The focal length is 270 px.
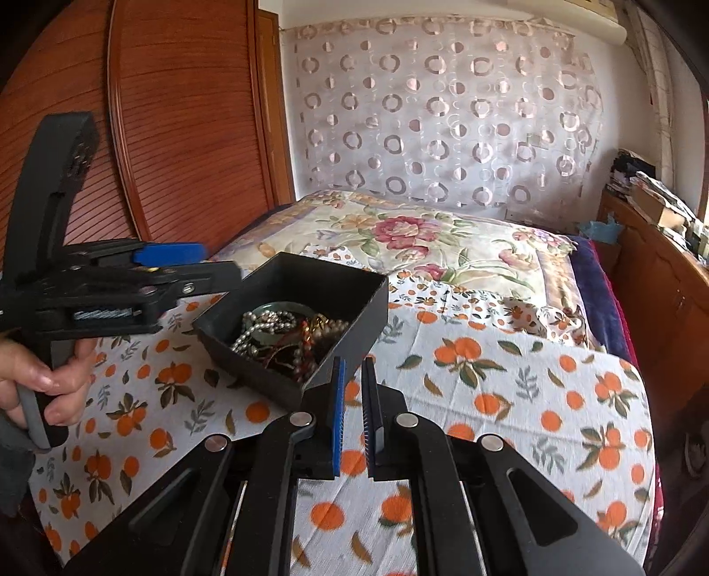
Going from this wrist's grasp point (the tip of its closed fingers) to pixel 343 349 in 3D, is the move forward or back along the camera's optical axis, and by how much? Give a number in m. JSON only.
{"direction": "forward", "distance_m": 0.057}

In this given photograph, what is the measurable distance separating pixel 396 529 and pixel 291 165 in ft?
8.054

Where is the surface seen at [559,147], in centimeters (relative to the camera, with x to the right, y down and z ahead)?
(137.4, -100.6, 120.9)

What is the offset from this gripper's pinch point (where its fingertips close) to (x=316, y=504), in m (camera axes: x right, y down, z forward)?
(-0.025, 0.096, 0.009)

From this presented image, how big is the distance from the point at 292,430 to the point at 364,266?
808 millimetres

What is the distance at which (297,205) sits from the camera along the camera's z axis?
1280mm

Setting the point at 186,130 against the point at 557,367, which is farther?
the point at 186,130

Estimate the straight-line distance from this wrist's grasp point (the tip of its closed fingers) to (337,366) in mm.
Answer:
23

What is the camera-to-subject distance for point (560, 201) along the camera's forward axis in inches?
55.40

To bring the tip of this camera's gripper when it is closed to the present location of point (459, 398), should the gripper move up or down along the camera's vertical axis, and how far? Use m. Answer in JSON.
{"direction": "down", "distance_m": 0.042}

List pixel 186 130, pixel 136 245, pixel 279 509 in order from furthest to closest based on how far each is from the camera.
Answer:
pixel 186 130, pixel 136 245, pixel 279 509

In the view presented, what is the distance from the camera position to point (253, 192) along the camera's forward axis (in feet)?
3.802

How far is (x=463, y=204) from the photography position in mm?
1805

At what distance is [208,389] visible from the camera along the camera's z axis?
8.43 inches

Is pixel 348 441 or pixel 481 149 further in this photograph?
pixel 481 149

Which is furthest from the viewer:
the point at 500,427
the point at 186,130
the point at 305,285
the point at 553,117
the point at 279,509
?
the point at 553,117

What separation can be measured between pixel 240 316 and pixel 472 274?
2.398 ft

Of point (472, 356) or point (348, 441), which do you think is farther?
point (472, 356)

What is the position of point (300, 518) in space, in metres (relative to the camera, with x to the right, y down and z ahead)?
(-0.034, 0.140, 0.130)

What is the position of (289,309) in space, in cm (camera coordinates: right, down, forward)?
(-6.9, 1.1, 28.6)

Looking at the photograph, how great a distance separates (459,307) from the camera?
2.214 ft

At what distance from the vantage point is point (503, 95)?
47.15 inches

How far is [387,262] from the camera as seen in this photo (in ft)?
2.942

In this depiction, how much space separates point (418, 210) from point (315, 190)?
126.2 cm

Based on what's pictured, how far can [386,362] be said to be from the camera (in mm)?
230

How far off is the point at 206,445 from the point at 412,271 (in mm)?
809

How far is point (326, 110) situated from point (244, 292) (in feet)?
6.780
